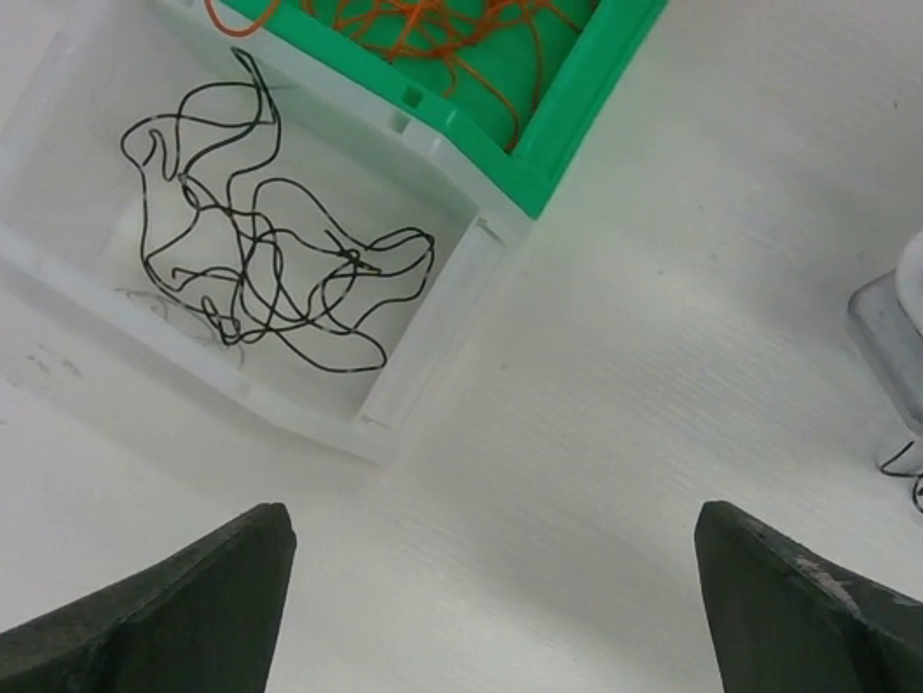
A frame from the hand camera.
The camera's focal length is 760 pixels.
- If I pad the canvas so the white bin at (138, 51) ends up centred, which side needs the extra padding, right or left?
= left
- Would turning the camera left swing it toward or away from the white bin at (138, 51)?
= toward
